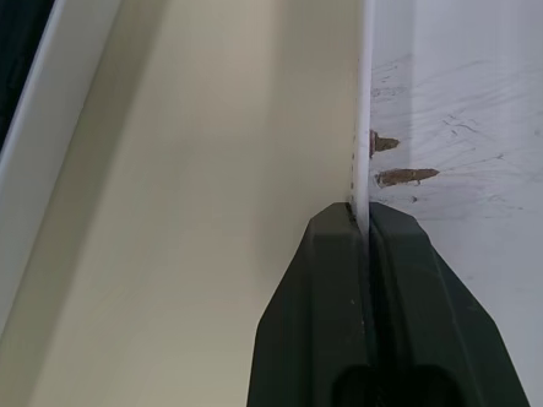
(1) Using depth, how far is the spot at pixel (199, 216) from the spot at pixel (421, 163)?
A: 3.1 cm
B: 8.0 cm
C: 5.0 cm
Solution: C
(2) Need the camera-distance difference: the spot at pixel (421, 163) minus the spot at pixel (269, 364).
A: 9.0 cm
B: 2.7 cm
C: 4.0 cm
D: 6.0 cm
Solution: C
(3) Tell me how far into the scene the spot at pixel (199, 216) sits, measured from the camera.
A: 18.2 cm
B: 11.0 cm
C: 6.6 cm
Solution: B
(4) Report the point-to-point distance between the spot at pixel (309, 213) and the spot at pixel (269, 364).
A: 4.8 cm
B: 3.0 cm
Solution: A
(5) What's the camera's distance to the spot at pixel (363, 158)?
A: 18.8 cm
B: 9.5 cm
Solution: B
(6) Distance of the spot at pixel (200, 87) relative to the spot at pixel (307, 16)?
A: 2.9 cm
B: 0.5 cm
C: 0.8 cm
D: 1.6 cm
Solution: A
